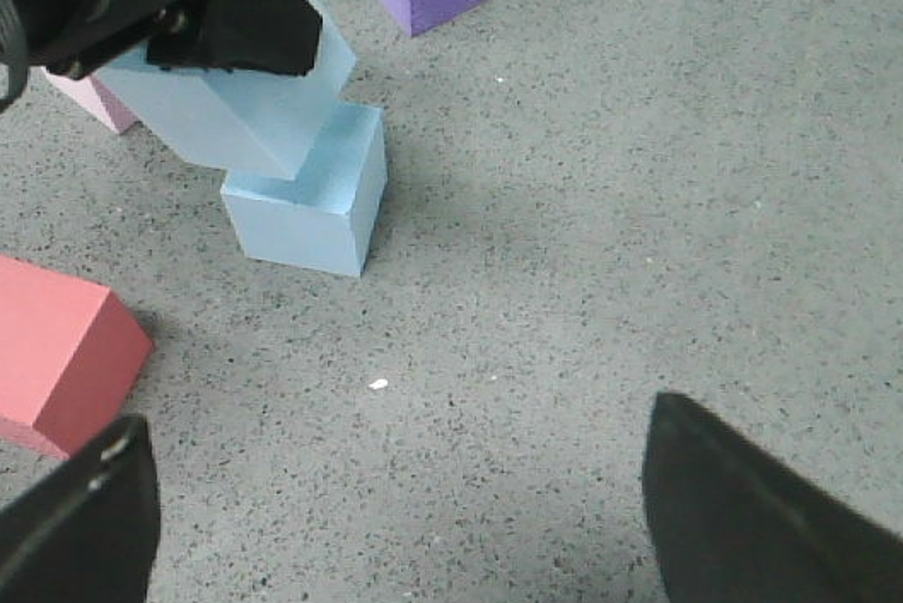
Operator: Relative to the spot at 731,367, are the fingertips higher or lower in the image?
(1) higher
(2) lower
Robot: (2)
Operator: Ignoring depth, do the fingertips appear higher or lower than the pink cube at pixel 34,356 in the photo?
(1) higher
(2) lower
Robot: (2)
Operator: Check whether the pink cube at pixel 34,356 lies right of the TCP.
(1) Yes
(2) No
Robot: (2)
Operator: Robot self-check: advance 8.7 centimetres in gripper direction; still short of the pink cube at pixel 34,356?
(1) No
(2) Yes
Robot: (2)
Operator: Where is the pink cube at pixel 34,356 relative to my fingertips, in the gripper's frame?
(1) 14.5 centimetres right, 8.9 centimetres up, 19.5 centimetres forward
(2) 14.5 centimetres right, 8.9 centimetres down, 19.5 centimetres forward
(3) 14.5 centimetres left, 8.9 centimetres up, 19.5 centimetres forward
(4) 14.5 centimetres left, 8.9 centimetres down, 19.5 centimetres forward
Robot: (4)
